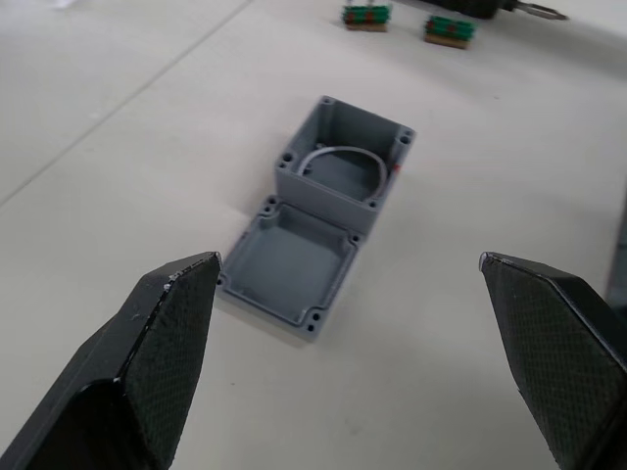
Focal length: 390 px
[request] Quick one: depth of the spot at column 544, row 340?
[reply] 7.4 cm
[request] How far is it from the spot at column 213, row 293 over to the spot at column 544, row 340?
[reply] 7.6 cm
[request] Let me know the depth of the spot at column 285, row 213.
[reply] 23.4 cm
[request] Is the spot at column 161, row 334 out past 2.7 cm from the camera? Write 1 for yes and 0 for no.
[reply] 1
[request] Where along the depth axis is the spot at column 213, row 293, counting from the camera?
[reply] 10.0 cm
